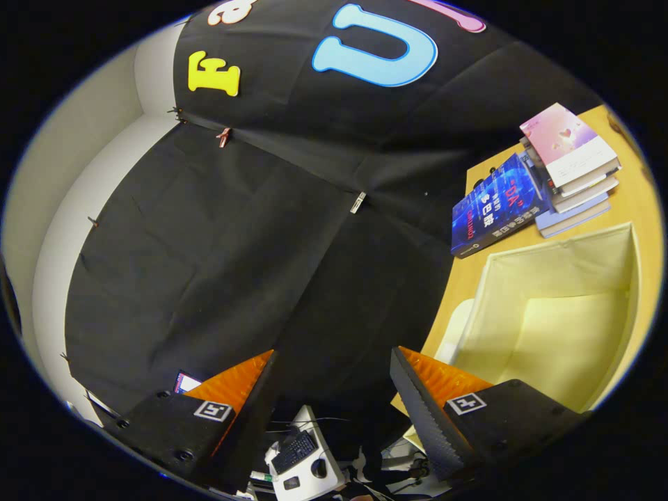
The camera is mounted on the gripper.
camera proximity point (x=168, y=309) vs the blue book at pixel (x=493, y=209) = the blue book at pixel (x=493, y=209)
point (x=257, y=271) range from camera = 81.5 cm
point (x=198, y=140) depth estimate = 88.0 cm
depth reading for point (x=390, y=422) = 79.9 cm
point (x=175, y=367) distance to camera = 62.3 cm
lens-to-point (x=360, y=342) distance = 86.2 cm
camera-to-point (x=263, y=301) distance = 79.0 cm
